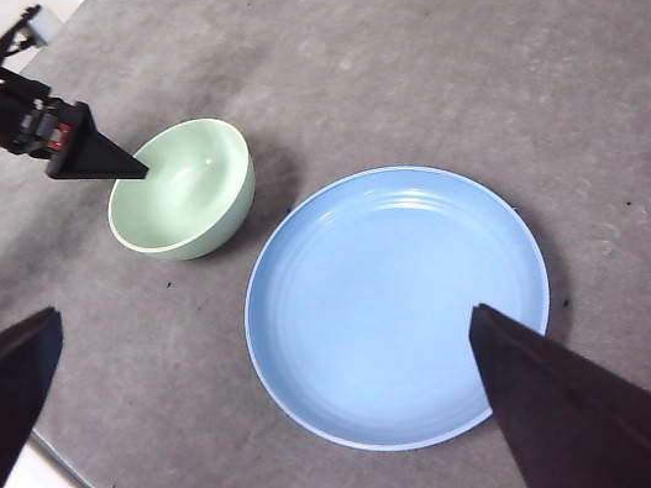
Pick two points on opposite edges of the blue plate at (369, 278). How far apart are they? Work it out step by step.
Physical size ≈ 19.4 cm
Opposite edges: (312, 430), (472, 182)
Size in pixels = √((472 − 312)² + (430 − 182)²) = 295 px
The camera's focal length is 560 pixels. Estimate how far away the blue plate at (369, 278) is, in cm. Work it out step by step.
Depth = focal length × physical size / size in pixels = 560 × 19.4 / 295 = 36.8 cm
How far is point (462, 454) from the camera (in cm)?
32.2
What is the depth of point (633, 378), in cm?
30.5
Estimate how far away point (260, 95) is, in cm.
56.8
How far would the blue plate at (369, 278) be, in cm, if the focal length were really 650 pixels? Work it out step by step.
Depth = focal length × physical size / size in pixels = 650 × 19.4 / 295 = 42.7 cm
